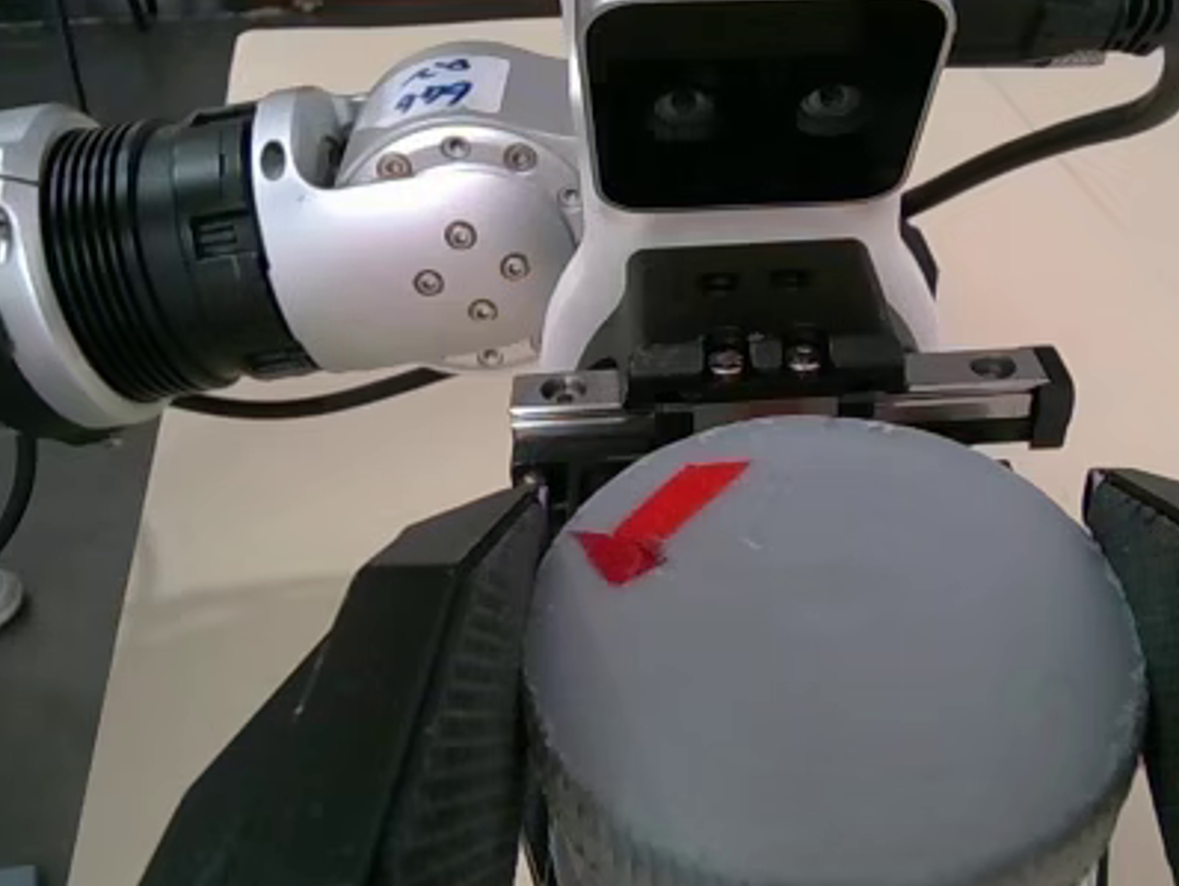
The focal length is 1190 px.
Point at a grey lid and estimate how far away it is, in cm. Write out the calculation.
Location: (839, 718)
Endpoints: (534, 694), (1141, 694)
Span in pixels = 1141 - 534 = 607 px
Actual span ~ 4.4 cm
Depth = focal length * actual span / span in pixels = 1190 * 4.4 / 607 = 8.6 cm
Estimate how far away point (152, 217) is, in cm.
22.3
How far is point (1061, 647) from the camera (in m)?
0.086
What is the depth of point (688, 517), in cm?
9.6
